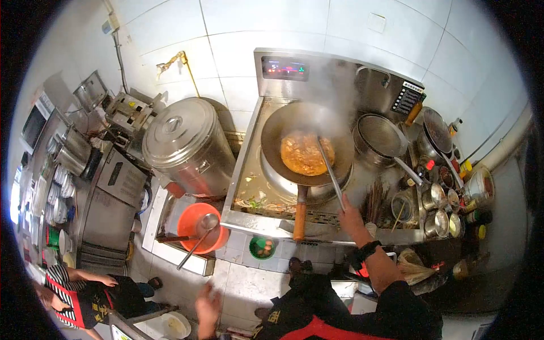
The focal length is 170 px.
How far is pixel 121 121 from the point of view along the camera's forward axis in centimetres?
89.3

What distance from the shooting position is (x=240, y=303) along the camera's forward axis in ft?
3.73

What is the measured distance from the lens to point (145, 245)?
1.15m

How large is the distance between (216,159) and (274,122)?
582mm

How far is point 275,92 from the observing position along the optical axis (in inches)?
40.80

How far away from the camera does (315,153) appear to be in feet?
2.51

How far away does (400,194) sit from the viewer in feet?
2.30

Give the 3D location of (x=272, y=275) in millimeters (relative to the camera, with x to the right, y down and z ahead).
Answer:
(-16, 828, 1220)

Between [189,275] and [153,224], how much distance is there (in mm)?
547

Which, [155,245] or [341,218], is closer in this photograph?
[341,218]

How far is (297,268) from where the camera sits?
4.064ft

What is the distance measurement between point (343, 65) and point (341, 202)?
25.72 inches

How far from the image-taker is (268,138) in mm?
672

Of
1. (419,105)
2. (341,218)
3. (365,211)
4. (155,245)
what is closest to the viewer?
(341,218)

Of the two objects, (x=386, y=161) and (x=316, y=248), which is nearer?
(x=386, y=161)

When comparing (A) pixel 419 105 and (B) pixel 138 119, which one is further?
(B) pixel 138 119

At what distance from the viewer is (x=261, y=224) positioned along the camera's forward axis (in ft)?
2.16

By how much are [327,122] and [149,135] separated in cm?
103.7

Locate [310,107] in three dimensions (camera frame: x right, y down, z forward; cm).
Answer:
(14.4, -25.5, 64.3)

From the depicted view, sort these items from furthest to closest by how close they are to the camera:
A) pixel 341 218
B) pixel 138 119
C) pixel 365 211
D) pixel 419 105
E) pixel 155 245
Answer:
1. pixel 155 245
2. pixel 138 119
3. pixel 419 105
4. pixel 365 211
5. pixel 341 218

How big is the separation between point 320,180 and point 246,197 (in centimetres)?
32.6

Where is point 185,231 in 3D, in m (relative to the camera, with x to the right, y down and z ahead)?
(-0.659, 0.440, 1.127)

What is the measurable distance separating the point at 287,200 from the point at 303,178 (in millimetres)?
112
